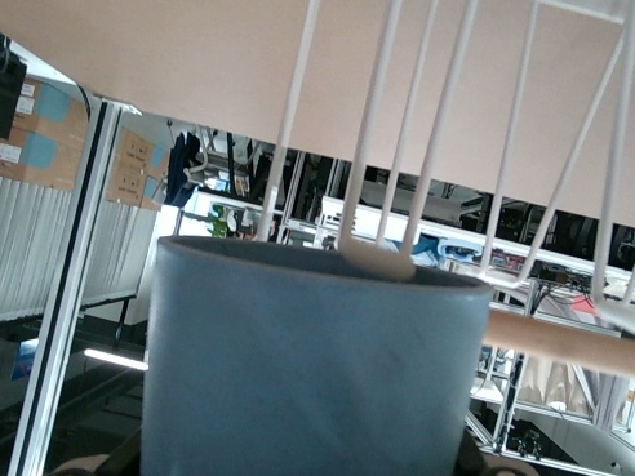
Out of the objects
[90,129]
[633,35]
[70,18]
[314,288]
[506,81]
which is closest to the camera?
[314,288]

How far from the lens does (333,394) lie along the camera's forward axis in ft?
0.300

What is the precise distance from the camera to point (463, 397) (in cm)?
10.8

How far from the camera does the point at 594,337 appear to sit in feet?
0.565

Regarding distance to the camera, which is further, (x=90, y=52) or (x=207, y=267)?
(x=90, y=52)

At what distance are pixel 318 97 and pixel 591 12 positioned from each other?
0.332m

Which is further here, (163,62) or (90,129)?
(90,129)

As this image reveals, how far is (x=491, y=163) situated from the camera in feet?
2.137

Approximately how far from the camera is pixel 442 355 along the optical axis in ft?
0.321

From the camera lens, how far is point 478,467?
11.4 centimetres

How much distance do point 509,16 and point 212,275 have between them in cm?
27.7

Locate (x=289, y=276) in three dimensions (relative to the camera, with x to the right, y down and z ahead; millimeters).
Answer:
(-5, 7, 87)

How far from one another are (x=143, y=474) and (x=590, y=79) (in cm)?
36.6

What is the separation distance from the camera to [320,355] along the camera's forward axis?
3.53 inches

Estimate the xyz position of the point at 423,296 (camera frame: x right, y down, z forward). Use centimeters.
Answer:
(2.0, 1.1, 9.2)

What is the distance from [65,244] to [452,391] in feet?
2.784

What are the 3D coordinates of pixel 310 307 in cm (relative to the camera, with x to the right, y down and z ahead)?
(-0.1, 1.2, 8.8)

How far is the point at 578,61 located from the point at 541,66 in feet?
0.084

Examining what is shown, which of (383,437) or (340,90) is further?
(340,90)

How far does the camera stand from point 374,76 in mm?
205

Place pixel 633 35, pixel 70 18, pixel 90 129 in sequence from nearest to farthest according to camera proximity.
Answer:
pixel 633 35
pixel 70 18
pixel 90 129

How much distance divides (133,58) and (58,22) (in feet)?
0.264

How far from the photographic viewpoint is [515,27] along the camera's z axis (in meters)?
0.301
